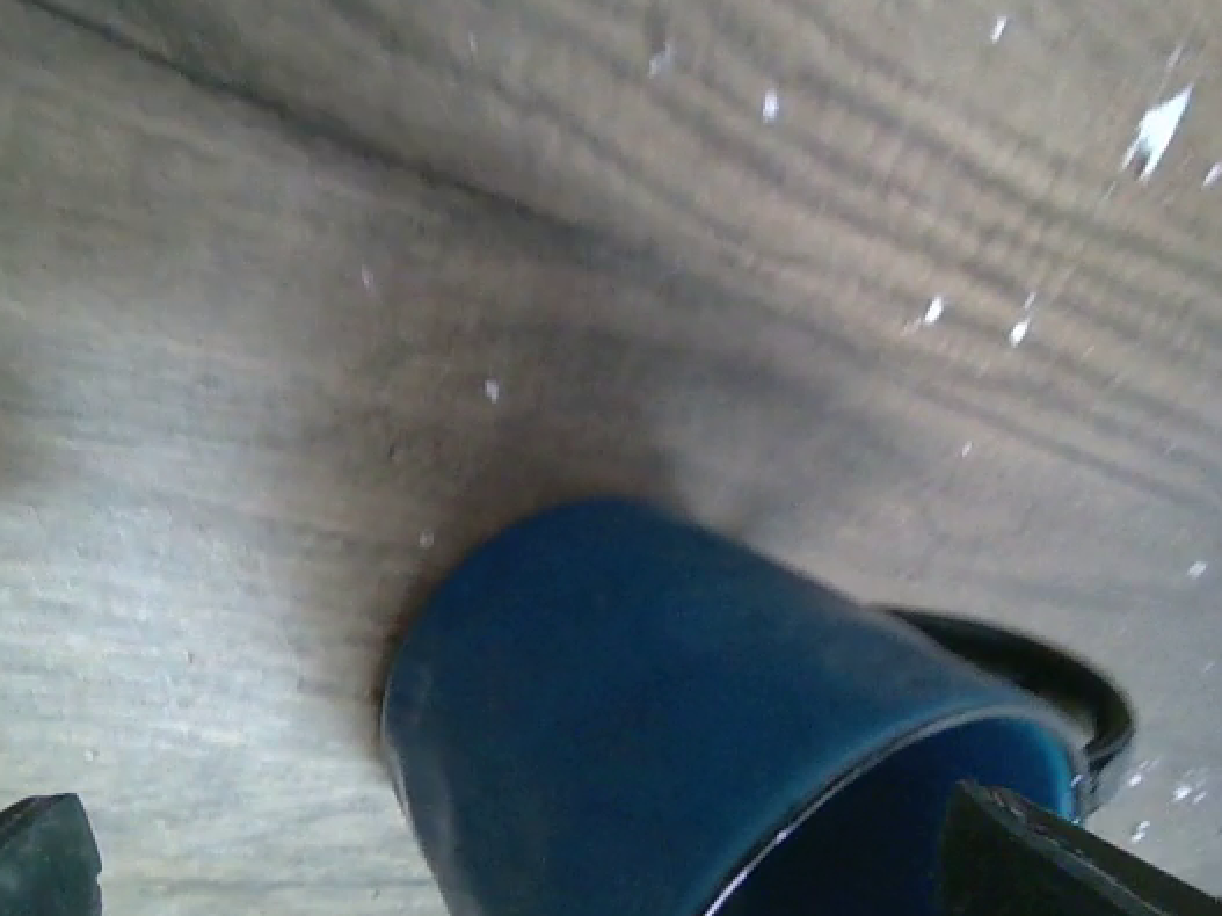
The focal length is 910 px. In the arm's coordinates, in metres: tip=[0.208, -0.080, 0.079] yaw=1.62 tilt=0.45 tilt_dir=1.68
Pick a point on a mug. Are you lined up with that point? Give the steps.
Mug: pixel (678, 766)
Where the gripper would land: (321, 558)
Gap right in the image ≈ 0.026 m
Gap up in the image ≈ -0.003 m
Image right, in the arm's axes = (cos(yaw), sin(yaw)) = (cos(1.62), sin(1.62)) = (-0.049, 0.999)
Image up, in the arm's axes = (-sin(yaw), cos(yaw)) = (-0.999, -0.049)
Move = gap right * image right + gap up * image up = 0.026 * (-0.049, 0.999) + (-0.003) * (-0.999, -0.049) = (0.002, 0.026) m
New position = tip + move = (0.208, -0.080) + (0.002, 0.026) = (0.210, -0.054) m
Length of the move = sqrt(0.002^2 + 0.026^2) = 0.026 m
Lined up (within 0.02 m)? 0.026 >= 0.02, so no
